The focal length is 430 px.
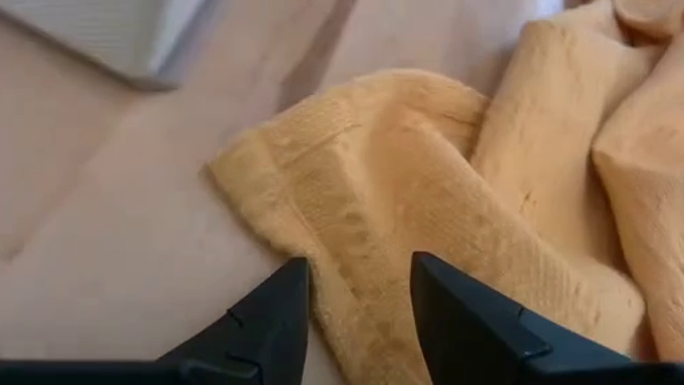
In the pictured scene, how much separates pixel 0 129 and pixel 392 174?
0.100 m

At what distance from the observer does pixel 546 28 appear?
205 mm

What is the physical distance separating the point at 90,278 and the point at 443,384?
2.98 inches

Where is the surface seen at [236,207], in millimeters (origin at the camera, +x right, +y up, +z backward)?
(-28, -4, -113)

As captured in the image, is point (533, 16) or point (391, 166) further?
point (533, 16)

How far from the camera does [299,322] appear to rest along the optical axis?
0.088 m

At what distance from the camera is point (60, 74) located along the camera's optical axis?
102 mm

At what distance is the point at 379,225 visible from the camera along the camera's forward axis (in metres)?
0.124

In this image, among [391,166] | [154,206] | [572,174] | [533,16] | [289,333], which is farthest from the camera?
[533,16]

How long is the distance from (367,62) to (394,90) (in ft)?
0.081

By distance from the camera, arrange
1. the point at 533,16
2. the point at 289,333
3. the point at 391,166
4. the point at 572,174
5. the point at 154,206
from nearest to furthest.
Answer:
the point at 289,333 → the point at 154,206 → the point at 391,166 → the point at 572,174 → the point at 533,16

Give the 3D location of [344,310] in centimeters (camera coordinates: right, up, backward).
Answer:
(0.1, -3.1, -11.5)

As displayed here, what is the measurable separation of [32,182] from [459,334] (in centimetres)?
9.2

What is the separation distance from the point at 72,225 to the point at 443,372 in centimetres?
8.3

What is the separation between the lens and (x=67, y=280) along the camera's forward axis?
8.6cm

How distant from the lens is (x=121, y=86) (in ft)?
0.360

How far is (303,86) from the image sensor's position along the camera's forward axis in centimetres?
14.4

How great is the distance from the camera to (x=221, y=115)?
0.123 m

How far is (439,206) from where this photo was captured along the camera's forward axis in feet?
0.431

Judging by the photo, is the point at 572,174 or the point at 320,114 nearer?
the point at 320,114

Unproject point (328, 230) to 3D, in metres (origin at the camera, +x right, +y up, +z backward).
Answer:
(-0.004, -0.011, -0.120)

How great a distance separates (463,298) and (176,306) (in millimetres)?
63

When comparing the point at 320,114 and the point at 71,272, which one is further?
the point at 320,114
